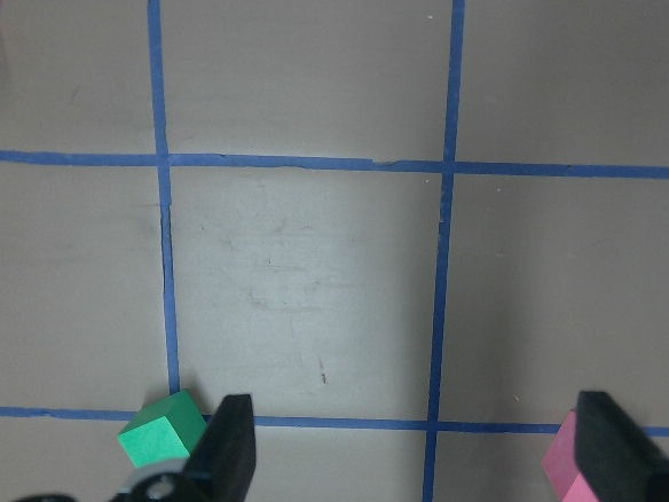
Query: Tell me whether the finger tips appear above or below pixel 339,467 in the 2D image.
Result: Above
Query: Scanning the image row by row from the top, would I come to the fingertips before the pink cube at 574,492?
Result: Yes
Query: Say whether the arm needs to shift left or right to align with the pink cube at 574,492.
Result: Right
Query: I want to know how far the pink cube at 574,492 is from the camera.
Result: 45.1 centimeters
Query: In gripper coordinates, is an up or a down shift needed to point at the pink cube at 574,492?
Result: Down
